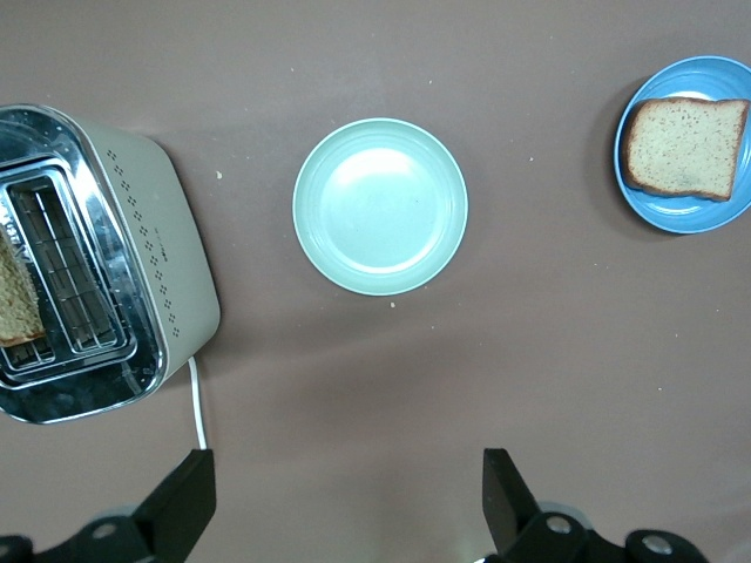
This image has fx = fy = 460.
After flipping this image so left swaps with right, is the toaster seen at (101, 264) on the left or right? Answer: Right.
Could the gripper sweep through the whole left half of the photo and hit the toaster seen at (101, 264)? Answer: Yes.
